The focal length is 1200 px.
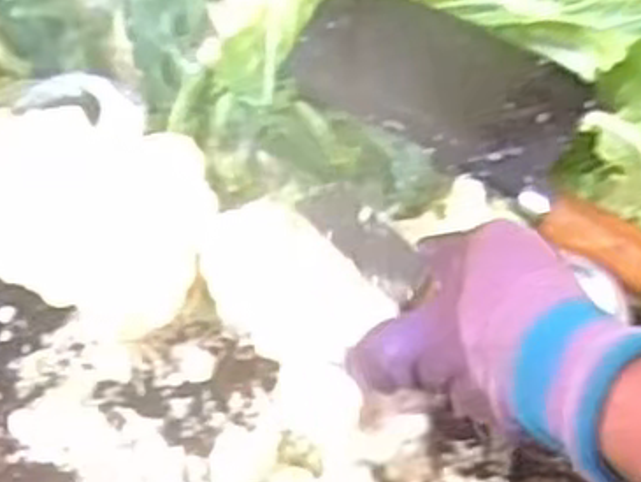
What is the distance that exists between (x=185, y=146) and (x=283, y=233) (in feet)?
0.255

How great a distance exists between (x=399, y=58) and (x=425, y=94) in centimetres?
2.9

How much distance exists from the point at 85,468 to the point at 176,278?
0.111m

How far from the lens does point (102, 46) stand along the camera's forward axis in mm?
763

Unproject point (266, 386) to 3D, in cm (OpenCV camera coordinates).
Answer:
(-2.7, 7.2, 59.4)

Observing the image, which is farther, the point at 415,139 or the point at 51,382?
the point at 415,139

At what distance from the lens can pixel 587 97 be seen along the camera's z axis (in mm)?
681

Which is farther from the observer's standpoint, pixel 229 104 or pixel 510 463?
pixel 229 104

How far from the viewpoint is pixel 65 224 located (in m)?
0.638

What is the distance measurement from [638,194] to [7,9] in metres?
0.393

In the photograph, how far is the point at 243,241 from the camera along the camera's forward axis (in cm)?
62.1

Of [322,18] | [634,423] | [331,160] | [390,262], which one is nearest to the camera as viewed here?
[634,423]

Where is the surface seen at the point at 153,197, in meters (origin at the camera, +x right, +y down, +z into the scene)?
(-0.089, -0.023, 0.639)

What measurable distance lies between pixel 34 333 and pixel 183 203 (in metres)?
0.103

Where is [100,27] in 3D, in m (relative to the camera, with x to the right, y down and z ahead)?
(-0.142, -0.138, 0.773)

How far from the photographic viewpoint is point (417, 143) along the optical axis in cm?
68.0

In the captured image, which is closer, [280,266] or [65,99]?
[280,266]

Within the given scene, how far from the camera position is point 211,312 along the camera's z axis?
619 mm

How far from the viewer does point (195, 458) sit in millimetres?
564

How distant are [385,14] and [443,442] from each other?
0.907ft

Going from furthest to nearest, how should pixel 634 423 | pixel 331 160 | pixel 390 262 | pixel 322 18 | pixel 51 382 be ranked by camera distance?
pixel 322 18
pixel 331 160
pixel 51 382
pixel 390 262
pixel 634 423

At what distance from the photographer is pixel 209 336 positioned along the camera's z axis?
616 mm

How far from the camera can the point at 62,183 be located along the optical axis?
64.8cm
